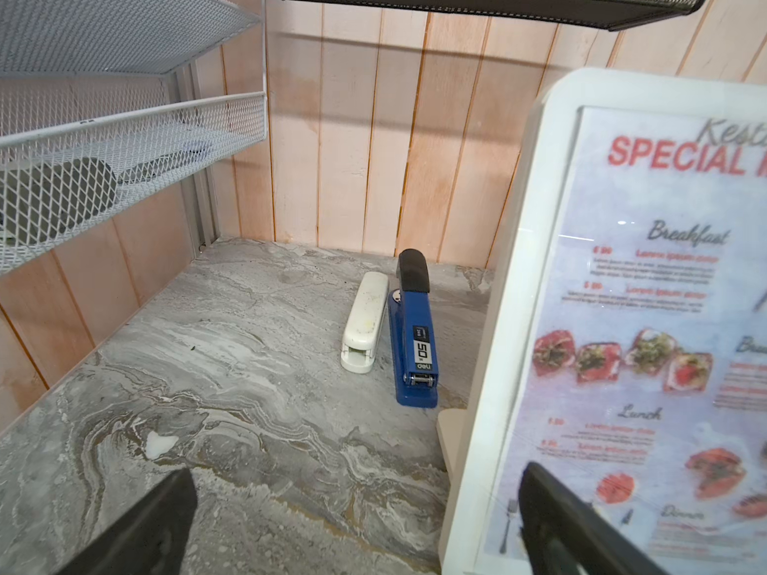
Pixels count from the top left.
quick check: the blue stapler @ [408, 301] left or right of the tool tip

Right.

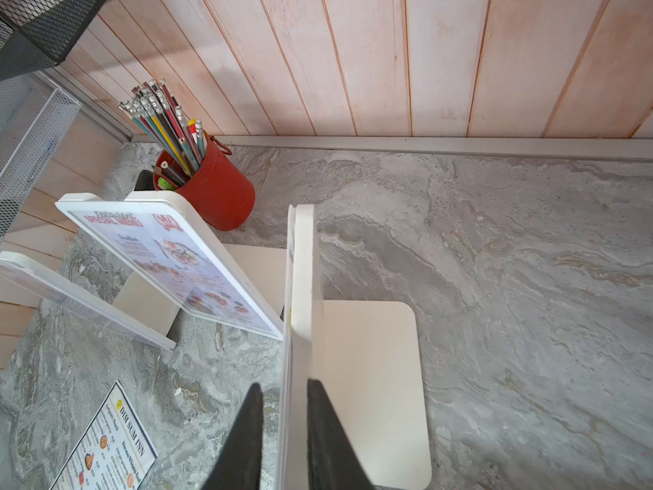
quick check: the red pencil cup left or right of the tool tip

Left.

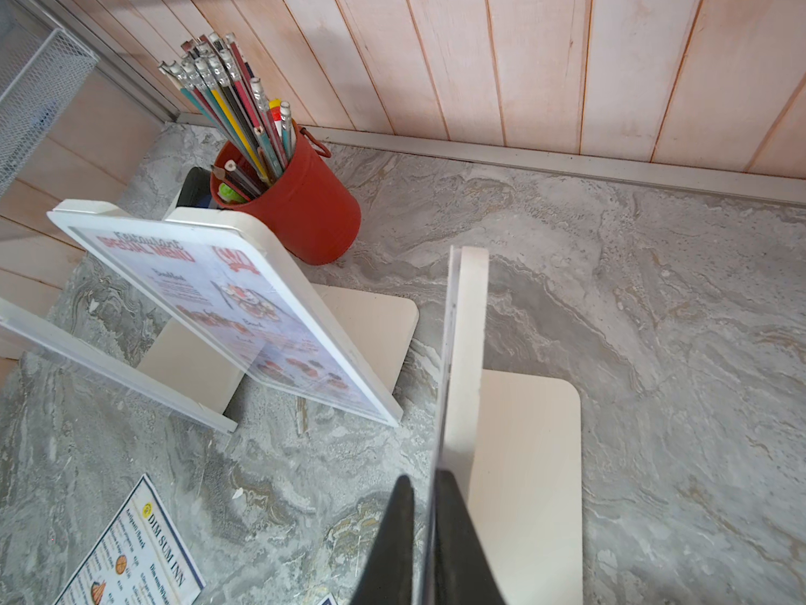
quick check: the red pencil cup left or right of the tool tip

Left.

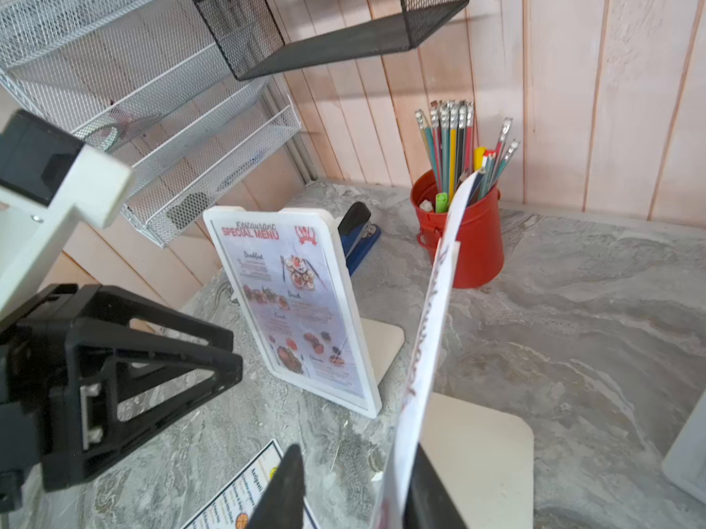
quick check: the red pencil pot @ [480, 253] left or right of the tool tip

Right.

